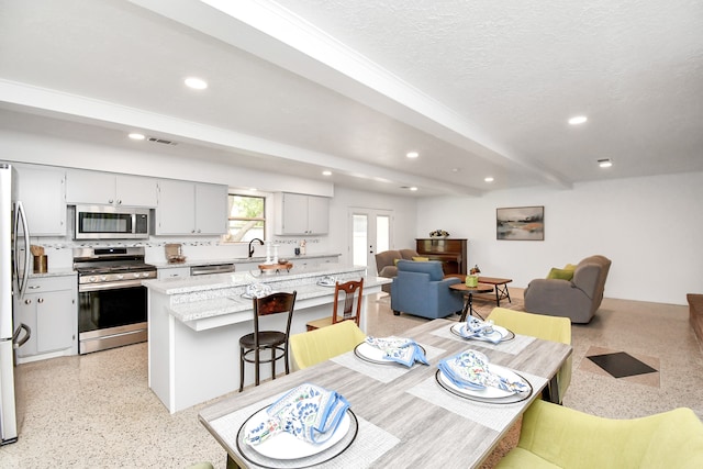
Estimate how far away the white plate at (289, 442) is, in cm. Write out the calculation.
Opposite edges: (244, 432), (348, 432)
Actual size ≈ 28.5 cm
Size in the image = 348 - 244 = 104 px
Focal length ≈ 340 px
Distance = focal length · actual size / size in the image = 340 · 28.5 / 104 = 93.2 cm
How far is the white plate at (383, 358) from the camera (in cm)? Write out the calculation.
Opposite edges: (355, 353), (425, 355)
Actual size ≈ 32.9 cm
Size in the image = √((425 - 355)² + (355 - 353)²) = 70 px
Distance = focal length · actual size / size in the image = 340 · 32.9 / 70 = 159.8 cm
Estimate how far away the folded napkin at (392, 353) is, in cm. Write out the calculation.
Opposite edges: (364, 343), (426, 352)
Actual size ≈ 28.2 cm
Size in the image = √((426 - 364)² + (352 - 343)²) = 63 px
Distance = focal length · actual size / size in the image = 340 · 28.2 / 63 = 152.2 cm
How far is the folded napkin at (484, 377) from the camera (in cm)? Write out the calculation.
Opposite edges: (444, 375), (526, 381)
Actual size ≈ 31.6 cm
Size in the image = √((526 - 444)² + (381 - 375)²) = 82 px
Distance = focal length · actual size / size in the image = 340 · 31.6 / 82 = 131.0 cm
